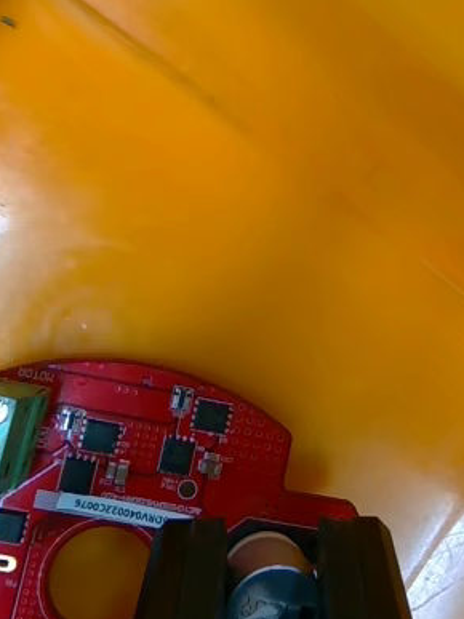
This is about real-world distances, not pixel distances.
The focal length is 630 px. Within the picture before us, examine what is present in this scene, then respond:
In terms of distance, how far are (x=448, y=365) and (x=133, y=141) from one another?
7.4 centimetres

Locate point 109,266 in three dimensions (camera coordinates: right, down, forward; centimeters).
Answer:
(-2.2, -0.8, 11.4)

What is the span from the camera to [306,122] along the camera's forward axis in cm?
10.4

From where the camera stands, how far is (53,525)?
0.374ft

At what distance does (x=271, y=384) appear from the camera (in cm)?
12.0

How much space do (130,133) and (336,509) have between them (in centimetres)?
7.8

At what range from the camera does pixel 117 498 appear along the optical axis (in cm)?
11.5

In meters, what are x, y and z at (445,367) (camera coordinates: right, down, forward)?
(0.042, 0.011, 0.123)

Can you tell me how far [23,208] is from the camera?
0.362 ft

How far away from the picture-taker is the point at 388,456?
0.411 feet

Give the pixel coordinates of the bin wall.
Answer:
(437, 64)

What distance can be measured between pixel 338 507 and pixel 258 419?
0.90 inches

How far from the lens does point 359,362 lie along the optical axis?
12.1 cm

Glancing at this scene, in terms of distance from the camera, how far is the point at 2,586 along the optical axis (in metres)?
0.114

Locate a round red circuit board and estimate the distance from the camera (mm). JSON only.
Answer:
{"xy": [85, 496], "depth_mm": 114}

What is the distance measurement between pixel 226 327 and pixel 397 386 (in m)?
0.036
